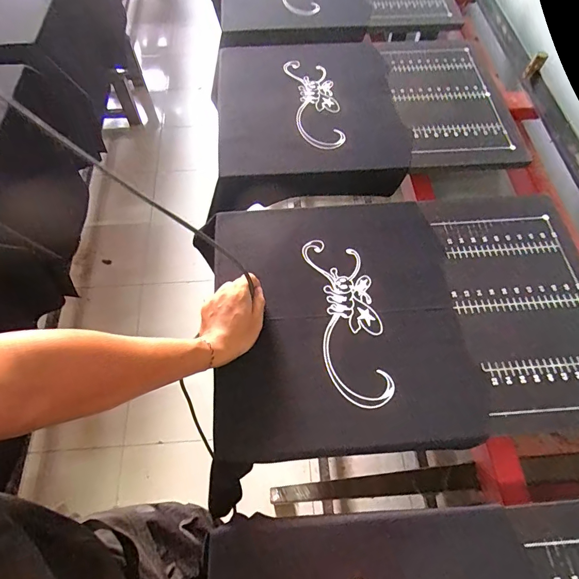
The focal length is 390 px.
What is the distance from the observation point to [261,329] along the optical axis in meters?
0.565

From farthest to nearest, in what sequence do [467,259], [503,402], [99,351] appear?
[467,259], [503,402], [99,351]

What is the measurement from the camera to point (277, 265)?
639mm

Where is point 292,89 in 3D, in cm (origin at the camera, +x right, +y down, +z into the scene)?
(0.7, -42.5, 83.2)

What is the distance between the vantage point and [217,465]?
20.37 inches

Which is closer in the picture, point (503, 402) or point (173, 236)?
point (503, 402)

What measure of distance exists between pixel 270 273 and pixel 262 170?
0.235m

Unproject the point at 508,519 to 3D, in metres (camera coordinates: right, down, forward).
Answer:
(0.263, 0.277, 0.472)

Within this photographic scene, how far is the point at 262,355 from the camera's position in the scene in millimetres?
565

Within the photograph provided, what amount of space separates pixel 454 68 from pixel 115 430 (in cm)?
148.8

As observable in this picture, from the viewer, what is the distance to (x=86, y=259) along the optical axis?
1.768 metres

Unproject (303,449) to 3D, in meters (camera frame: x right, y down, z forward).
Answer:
(0.018, 0.211, 0.518)

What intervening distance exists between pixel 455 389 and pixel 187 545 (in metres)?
0.410

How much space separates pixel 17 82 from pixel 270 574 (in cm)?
121.4

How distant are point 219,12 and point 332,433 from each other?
1058 mm

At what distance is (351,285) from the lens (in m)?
0.621

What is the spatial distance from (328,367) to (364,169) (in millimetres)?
406

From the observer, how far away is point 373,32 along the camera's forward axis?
3.247 ft

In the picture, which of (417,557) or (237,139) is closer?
(417,557)

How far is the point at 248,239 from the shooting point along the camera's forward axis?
660 millimetres

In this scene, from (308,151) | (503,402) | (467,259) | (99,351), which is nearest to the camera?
(99,351)

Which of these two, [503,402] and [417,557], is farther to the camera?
[503,402]

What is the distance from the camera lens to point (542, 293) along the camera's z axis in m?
0.620
